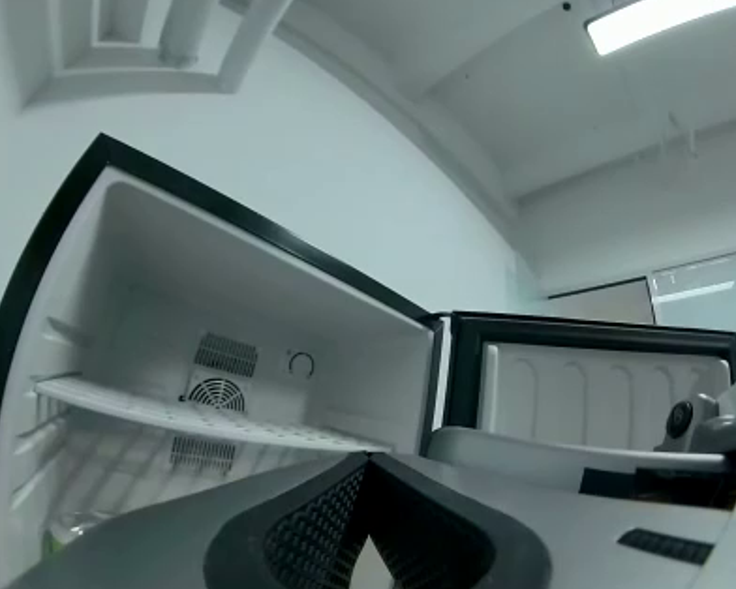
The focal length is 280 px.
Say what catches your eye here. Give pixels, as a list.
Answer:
- shelf (201, 415)

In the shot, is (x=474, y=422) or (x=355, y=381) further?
(x=355, y=381)

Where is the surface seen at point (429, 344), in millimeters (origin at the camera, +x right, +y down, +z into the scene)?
(81, 66, 368)

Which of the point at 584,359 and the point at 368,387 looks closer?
the point at 584,359

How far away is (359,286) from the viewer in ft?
0.978

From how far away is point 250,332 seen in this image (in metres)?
0.424

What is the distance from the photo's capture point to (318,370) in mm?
492

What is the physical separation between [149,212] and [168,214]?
0.70 inches

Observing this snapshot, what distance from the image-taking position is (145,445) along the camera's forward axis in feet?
0.975

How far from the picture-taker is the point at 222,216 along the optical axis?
0.216m

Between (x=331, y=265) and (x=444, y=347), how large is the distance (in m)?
0.193

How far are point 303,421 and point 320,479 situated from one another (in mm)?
424

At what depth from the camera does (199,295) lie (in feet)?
1.136

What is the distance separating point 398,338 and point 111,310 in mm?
392

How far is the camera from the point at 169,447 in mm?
318

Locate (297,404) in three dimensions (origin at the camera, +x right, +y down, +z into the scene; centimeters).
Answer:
(-12.2, 18.9, 45.8)

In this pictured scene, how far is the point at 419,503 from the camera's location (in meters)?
0.071
